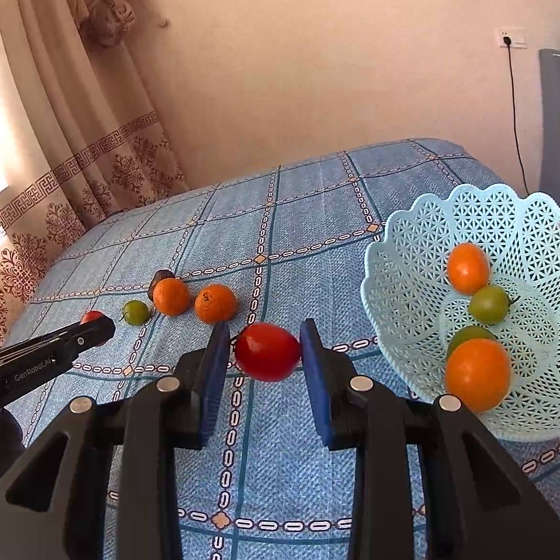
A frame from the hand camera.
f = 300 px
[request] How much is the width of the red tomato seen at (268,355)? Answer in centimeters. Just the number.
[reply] 2.7
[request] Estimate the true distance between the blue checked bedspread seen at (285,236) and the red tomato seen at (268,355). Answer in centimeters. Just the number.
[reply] 24.2
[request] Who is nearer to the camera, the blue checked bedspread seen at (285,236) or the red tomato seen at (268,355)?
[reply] red tomato
